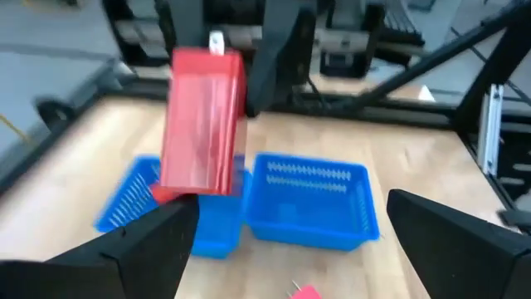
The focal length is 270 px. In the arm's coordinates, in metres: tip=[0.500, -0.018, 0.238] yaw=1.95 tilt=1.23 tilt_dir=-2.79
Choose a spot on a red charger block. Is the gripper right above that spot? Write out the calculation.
Red charger block: at (205, 132)
Spot straight below the gripper: below the picture
Offset right in the picture: about -0.035 m
Offset up in the picture: about 0.005 m
Picture right, in the arm's axes = (cos(yaw), sin(yaw)) = (cos(1.95), sin(1.95)) = (-0.370, 0.929)
Picture up, in the arm's axes = (-sin(yaw), cos(yaw)) = (-0.929, -0.370)
Move = offset right * picture right + offset up * picture up = -0.035 * (-0.370, 0.929) + 0.005 * (-0.929, -0.370) = (0.008, -0.034) m
Goal = tip + move = (0.500, -0.018) + (0.008, -0.034) = (0.508, -0.052) m
Distance to move = sqrt(0.008^2 + (-0.034)^2) = 0.035 m
Lined up (within 0.02 m)? 0.035 >= 0.02, so no
